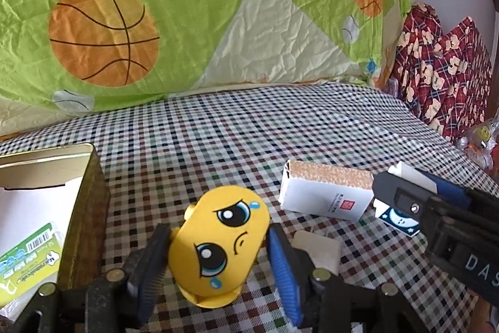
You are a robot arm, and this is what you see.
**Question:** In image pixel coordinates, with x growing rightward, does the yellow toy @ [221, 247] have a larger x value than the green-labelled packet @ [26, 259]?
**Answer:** yes

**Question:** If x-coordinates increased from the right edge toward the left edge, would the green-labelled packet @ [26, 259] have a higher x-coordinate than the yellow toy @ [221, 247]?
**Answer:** yes

